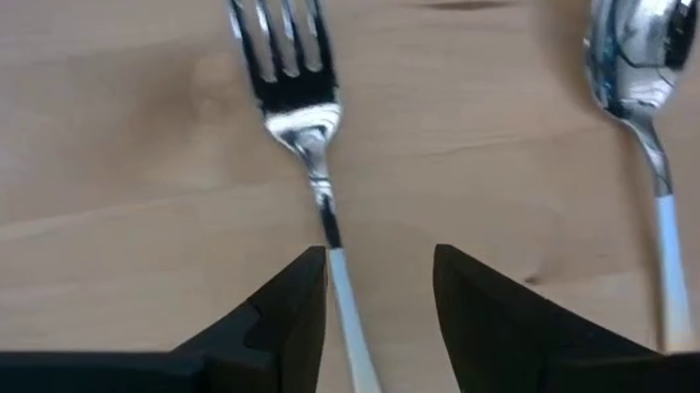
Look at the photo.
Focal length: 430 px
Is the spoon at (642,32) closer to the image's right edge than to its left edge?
yes
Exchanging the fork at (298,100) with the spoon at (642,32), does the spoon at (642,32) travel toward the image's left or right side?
left
